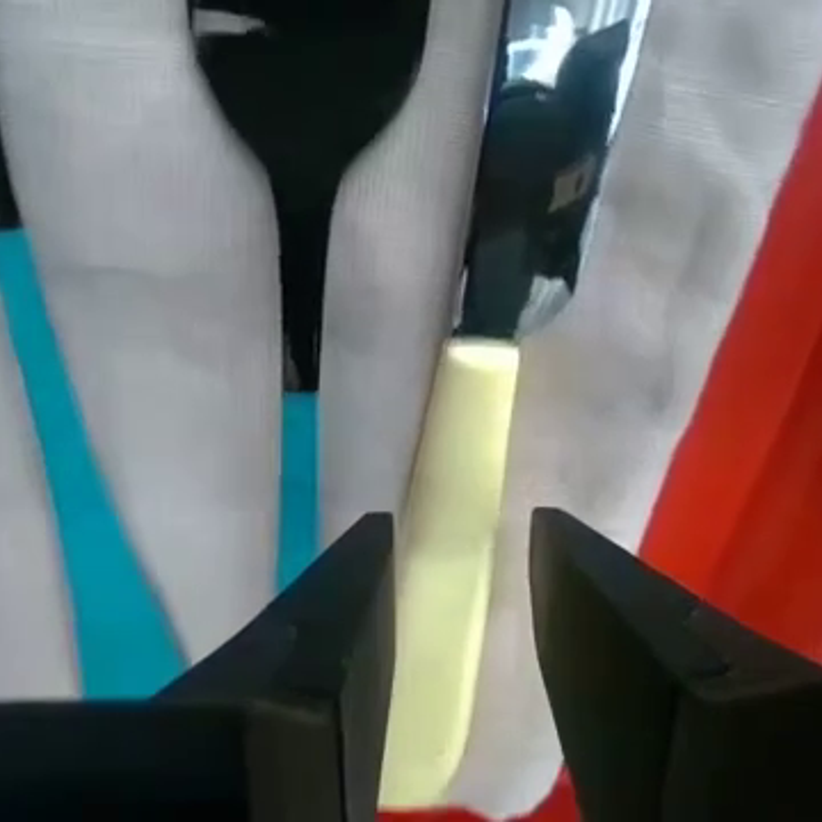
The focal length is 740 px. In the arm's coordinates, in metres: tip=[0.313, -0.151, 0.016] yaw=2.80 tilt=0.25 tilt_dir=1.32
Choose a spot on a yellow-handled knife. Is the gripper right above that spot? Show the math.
Yellow-handled knife: pixel (469, 434)
Where the gripper would land: (458, 541)
Gap right in the picture ≈ 0.001 m
Gap up in the picture ≈ 0.016 m
Picture right, in the arm's axes = (cos(yaw), sin(yaw)) = (cos(2.80), sin(2.80)) = (-0.942, 0.335)
Picture up, in the arm's axes = (-sin(yaw), cos(yaw)) = (-0.335, -0.942)
Move = gap right × picture right + gap up × picture up = 0.001 × (-0.942, 0.335) + 0.016 × (-0.335, -0.942) = (-0.006, -0.015) m
Target = tip + move = (0.313, -0.151) + (-0.006, -0.015) = (0.307, -0.166) m
Length of the move = √((-0.006)² + (-0.015)²) = 0.016 m
Lined up (within 0.02 m)? 0.016 < 0.02, so yes
